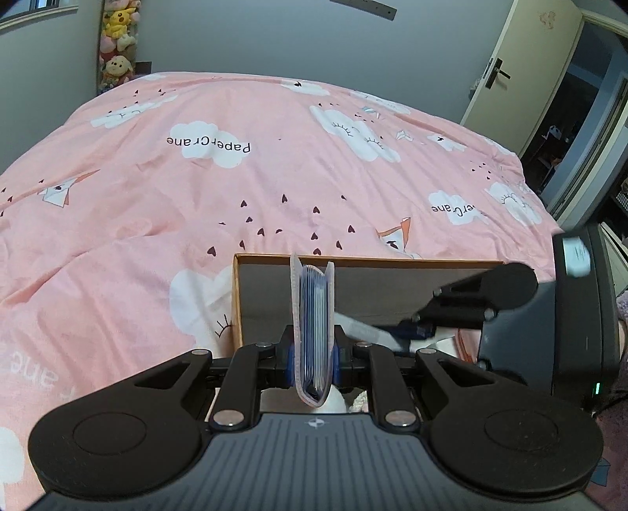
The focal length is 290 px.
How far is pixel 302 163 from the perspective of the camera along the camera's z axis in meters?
0.507

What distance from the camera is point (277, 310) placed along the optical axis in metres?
0.280

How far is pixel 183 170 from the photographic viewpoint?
0.434 m

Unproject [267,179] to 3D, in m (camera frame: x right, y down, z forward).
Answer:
(-0.082, -0.140, 0.477)

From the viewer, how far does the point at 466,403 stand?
0.200 feet

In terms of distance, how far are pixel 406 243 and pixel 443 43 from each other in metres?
1.898

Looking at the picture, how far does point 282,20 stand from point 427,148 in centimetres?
134.1

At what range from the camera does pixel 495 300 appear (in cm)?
18.0

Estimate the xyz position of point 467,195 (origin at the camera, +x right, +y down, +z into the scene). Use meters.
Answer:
(0.375, -0.167, 0.646)

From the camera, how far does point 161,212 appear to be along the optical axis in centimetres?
35.1

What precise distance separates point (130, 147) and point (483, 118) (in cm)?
223.8

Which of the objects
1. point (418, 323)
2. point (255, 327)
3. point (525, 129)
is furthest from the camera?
point (525, 129)

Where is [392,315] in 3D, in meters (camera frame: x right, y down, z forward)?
(0.091, 0.062, 0.339)

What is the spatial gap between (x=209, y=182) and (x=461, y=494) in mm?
484

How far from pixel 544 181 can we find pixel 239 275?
4.227 m

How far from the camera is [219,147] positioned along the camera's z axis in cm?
49.9

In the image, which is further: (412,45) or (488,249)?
(412,45)

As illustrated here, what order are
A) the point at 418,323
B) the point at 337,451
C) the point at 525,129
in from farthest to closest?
the point at 525,129 → the point at 418,323 → the point at 337,451

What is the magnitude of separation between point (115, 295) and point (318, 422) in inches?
10.13

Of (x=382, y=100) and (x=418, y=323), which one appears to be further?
(x=382, y=100)

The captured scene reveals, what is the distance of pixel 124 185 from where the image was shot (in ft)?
1.161

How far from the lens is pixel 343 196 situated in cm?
46.8

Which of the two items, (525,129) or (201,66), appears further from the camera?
(525,129)
